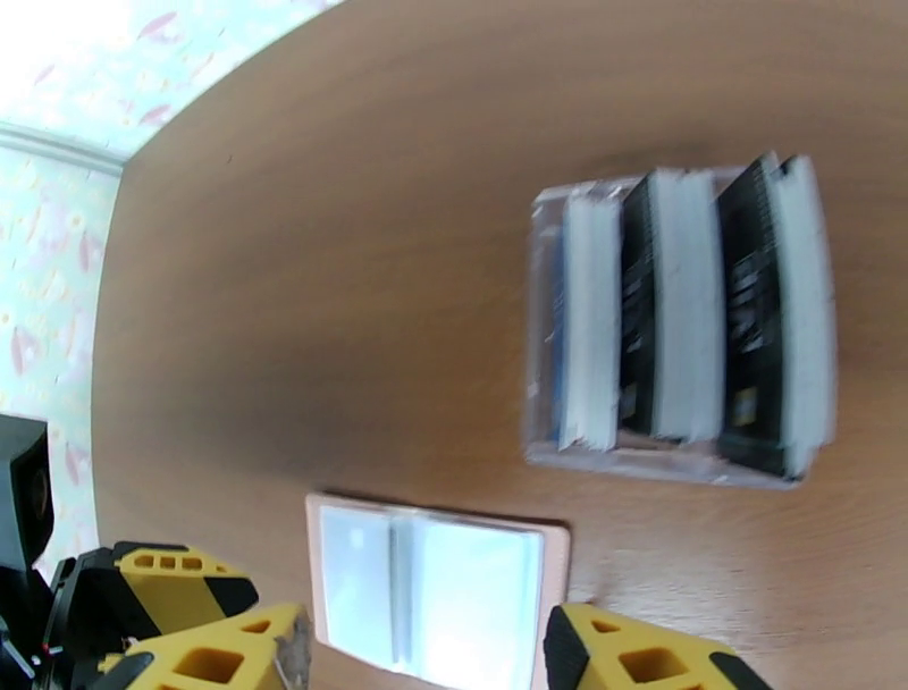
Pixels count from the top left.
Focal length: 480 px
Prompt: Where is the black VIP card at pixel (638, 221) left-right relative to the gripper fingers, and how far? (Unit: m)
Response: 0.06 m right

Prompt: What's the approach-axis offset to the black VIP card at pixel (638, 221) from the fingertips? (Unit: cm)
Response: roughly 10 cm

